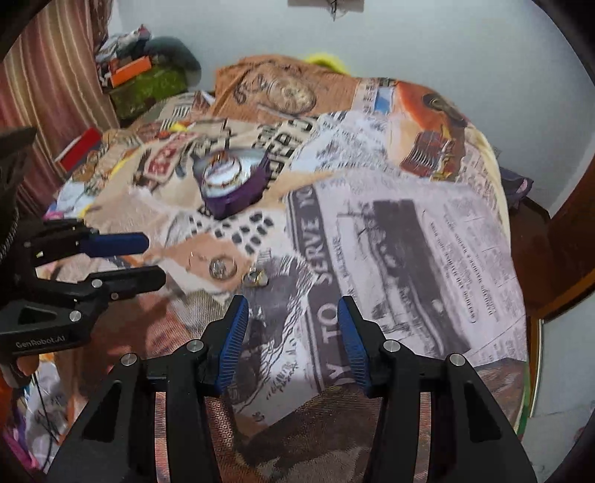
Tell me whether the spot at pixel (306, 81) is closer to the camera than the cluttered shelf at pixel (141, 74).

Yes

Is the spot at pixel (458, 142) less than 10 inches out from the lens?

No

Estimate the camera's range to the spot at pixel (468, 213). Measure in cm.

It's roughly 22.7 centimetres from the lens.

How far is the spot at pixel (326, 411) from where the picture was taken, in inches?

3.9 inches.

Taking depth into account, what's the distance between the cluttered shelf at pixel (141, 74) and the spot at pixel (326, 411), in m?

About 1.696 metres apart.

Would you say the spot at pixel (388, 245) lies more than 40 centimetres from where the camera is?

No

